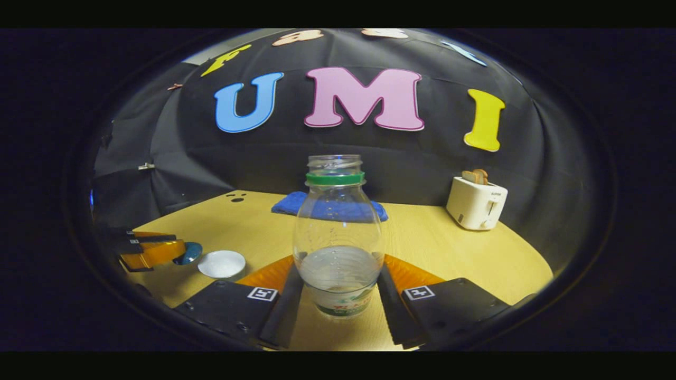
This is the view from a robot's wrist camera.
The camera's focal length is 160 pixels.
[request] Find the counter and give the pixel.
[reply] (449,248)
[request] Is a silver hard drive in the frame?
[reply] no
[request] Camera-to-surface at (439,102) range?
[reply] 12.9 inches
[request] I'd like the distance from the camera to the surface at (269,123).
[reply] 18.3 inches
